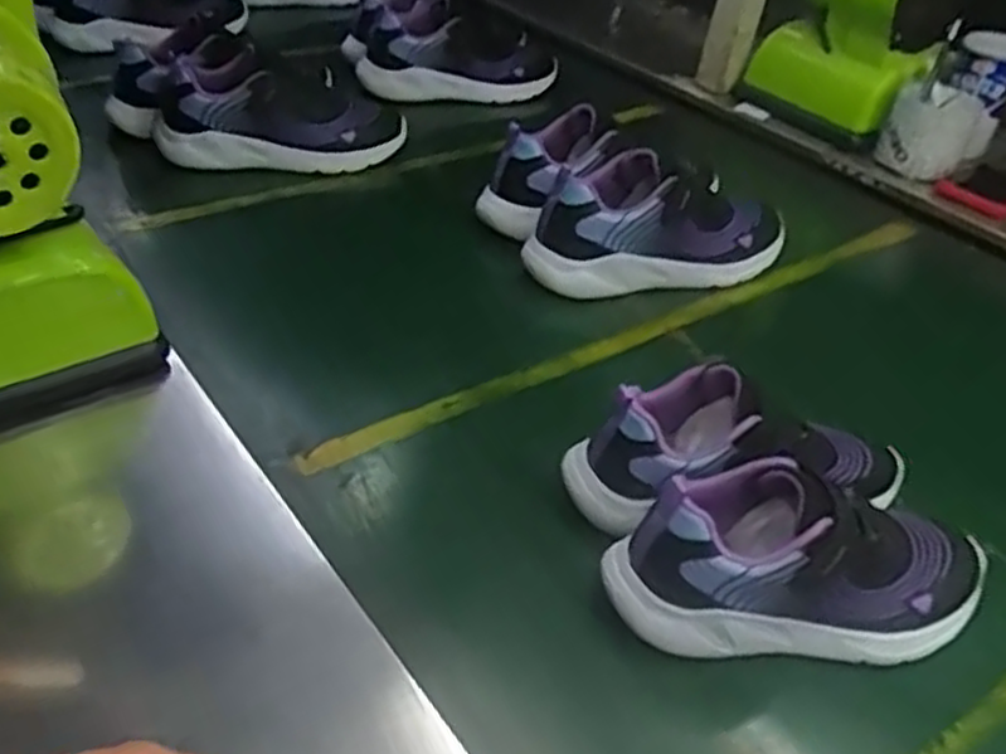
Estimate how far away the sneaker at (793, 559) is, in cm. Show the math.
Opposite edges: (604, 552), (987, 566)
True size across the view ≈ 21.2 cm
Apparent size = √((987 − 604)² + (566 − 552)²) = 383 px
Focal length ≈ 910 px
Distance = focal length × true size / apparent size = 910 × 21.2 / 383 = 50.4 cm
